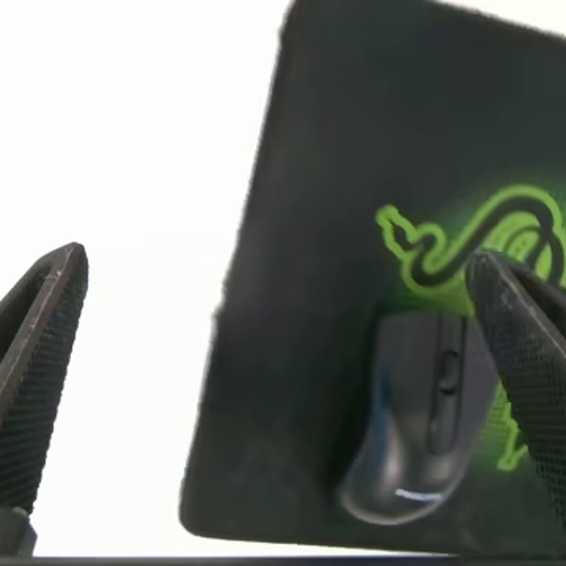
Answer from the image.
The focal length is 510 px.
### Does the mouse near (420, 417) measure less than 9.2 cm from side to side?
Yep.

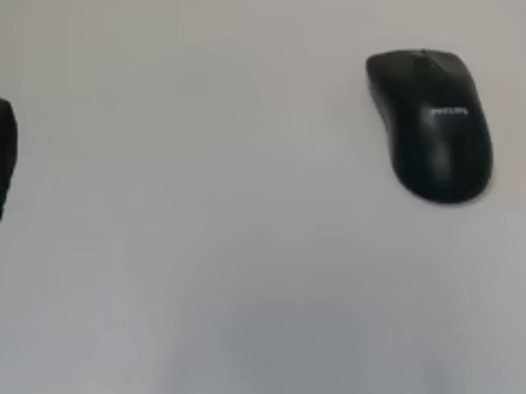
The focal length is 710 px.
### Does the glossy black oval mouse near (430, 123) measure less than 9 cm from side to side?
Yep.

